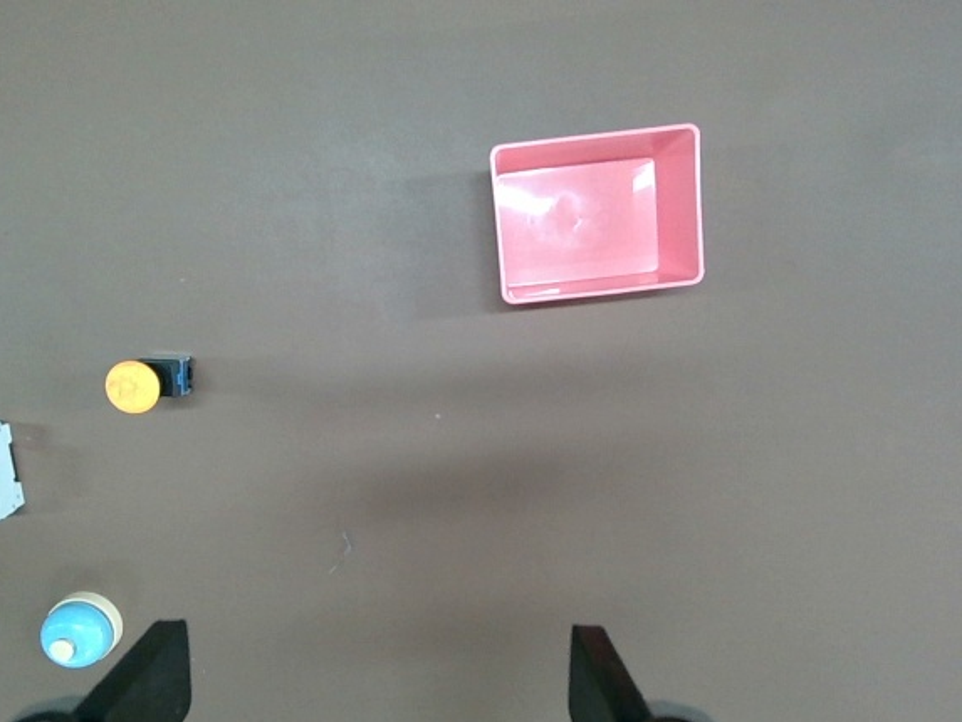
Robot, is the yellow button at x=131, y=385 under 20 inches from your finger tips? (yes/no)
Yes

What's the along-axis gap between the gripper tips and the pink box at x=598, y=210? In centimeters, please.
Approximately 38.0 centimeters

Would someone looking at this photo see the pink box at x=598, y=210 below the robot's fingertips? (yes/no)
No

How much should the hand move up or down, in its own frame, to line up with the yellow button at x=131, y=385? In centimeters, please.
3.9 centimeters up

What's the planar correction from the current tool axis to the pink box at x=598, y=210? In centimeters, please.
15.1 centimeters right; 17.4 centimeters up

